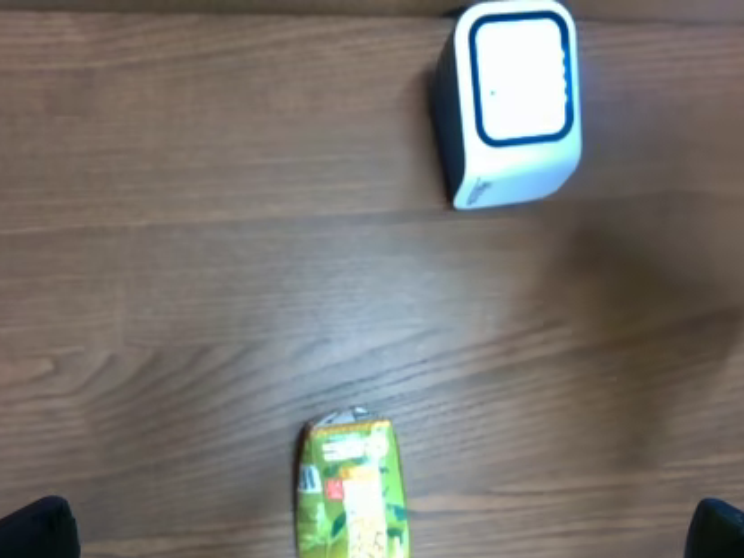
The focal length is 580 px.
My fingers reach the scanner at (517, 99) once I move 0.095 m to the right, 0.036 m up and 0.347 m forward.
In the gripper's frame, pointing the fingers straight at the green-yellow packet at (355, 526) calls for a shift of 0.012 m to the left and 0.206 m down.
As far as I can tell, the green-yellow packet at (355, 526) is 0.371 m from the camera.
